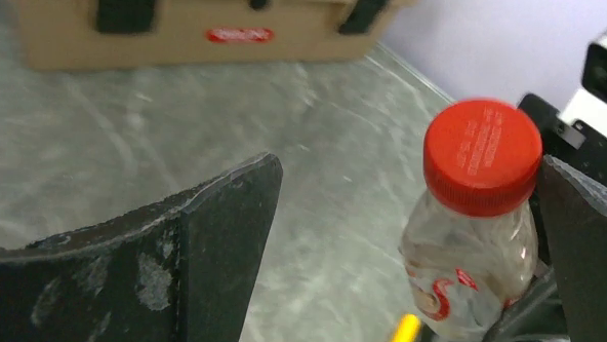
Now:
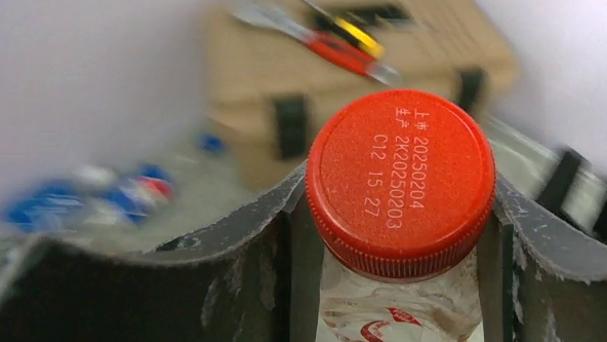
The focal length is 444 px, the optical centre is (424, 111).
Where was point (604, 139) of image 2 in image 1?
[493, 77]
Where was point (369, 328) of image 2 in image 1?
moved
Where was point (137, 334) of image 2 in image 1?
on the gripper
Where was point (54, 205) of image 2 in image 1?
out of view
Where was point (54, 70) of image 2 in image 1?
out of view
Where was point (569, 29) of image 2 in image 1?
out of view
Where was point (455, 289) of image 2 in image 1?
moved
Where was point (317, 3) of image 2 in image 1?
out of view
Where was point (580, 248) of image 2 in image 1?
on the gripper
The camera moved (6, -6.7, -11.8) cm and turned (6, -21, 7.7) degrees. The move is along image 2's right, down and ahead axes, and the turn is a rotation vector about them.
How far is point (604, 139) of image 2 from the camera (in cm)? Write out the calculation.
Same point in image 1: (493, 77)
Lens distortion: small
Corrected for the turn = (493, 77) rotated by (-6, 21, -7.7) degrees = (675, 100)
Disparity in x = 675 − 604 = 71 px
Pixels from centre = 675 − 424 = 251 px
Depth = (focal length × move right − pixels from centre × move ahead) ÷ disparity = (444 × 6 − 251 × (-11.8)) ÷ 71 = (2664 − (-2961.8)) ÷ 71 = 5625.8 ÷ 71 = 79.2 cm
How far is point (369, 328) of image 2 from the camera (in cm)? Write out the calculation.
Same point in image 1: it moved, so can't triangulate
Estimated depth ≈ 12.9 cm
